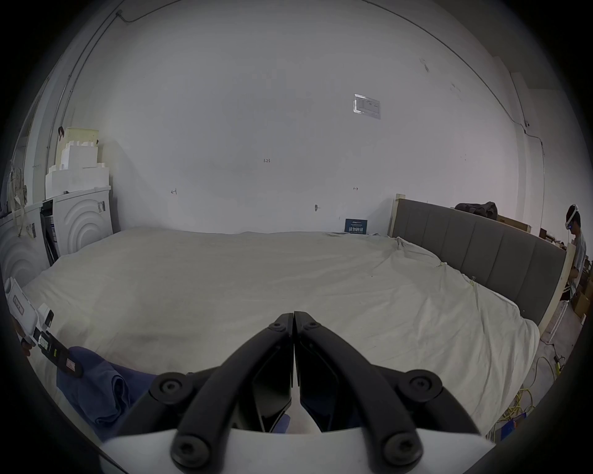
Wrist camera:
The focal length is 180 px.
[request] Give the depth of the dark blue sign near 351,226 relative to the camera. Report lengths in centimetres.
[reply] 122.8
